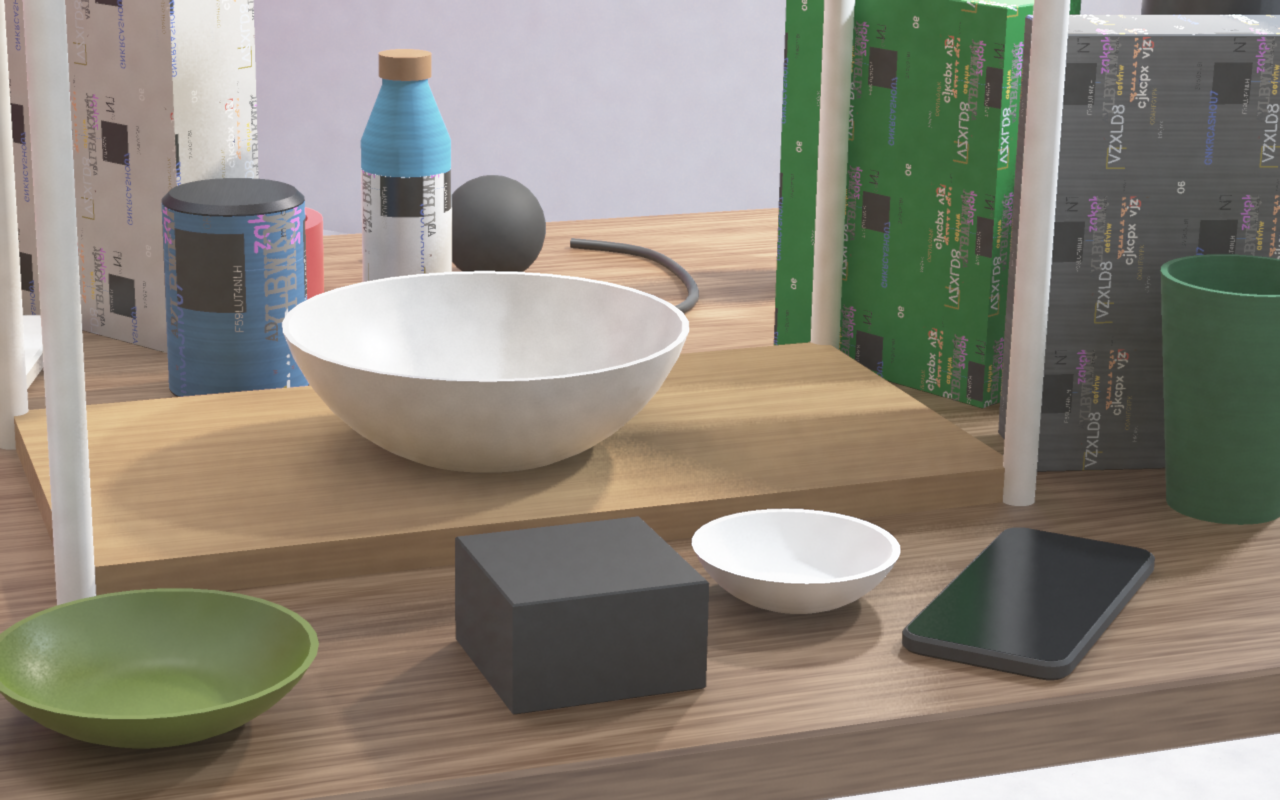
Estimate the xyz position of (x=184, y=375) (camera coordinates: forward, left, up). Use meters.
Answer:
(1.277, 0.238, 0.013)

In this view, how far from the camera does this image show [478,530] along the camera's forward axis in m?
1.07

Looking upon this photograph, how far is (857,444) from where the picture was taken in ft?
3.90

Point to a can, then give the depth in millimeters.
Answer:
(232, 284), 1254 millimeters

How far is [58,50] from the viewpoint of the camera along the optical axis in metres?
0.94

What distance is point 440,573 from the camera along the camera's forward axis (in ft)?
3.49

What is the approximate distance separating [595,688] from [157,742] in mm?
168

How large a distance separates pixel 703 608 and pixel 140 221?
1.805 ft

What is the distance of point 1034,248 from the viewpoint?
112.3cm

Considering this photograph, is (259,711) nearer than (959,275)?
Yes

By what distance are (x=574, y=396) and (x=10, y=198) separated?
0.30 metres

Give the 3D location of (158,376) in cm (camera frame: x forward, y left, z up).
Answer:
(133.5, 26.3, 1.3)

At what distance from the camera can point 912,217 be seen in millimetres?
1314

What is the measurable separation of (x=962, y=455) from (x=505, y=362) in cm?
23.7

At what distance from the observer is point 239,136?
4.494 feet

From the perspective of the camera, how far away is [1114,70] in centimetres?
115.1

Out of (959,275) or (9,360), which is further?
(959,275)

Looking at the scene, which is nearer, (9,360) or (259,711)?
(259,711)
